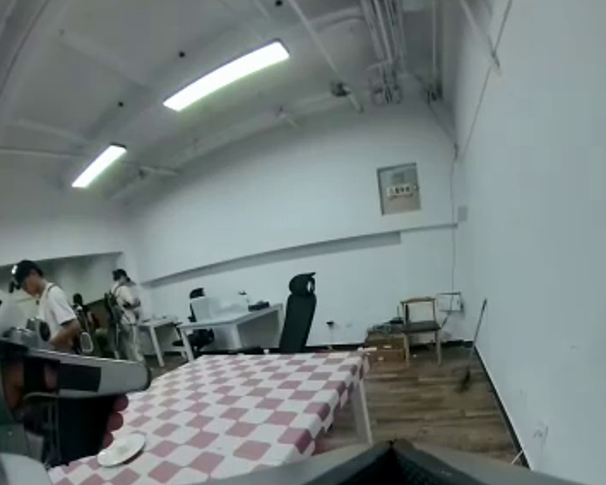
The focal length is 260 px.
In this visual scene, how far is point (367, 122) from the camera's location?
3064 millimetres

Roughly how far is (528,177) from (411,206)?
2.002m

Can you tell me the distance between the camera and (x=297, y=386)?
31.54 inches

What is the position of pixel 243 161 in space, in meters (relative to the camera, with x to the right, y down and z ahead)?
(-0.818, -1.093, 3.780)

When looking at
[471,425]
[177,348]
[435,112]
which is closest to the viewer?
[471,425]

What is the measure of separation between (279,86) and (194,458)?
3.215 m

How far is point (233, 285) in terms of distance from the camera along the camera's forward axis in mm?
3885

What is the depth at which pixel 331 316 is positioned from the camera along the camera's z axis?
3.207 metres

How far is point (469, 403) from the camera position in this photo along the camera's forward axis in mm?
1318

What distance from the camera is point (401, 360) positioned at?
2437mm

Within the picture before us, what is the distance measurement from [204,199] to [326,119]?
204.3 centimetres

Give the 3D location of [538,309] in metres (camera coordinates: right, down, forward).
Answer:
(0.910, 0.217, 0.716)

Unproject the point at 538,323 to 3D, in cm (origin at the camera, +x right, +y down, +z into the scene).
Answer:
(91.5, 27.5, 70.7)

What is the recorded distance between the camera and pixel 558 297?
0.562 metres

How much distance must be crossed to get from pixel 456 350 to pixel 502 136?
2275mm

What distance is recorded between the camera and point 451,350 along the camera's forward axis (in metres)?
2.358

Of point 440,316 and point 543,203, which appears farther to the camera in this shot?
point 440,316

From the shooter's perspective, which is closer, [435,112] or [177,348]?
[435,112]

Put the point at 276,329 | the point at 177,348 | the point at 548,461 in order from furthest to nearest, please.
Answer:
the point at 177,348
the point at 276,329
the point at 548,461

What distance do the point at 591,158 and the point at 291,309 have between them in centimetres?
183.0

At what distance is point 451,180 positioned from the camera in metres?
2.587

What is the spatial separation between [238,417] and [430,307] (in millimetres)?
2484

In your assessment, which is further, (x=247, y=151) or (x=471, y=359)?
(x=247, y=151)
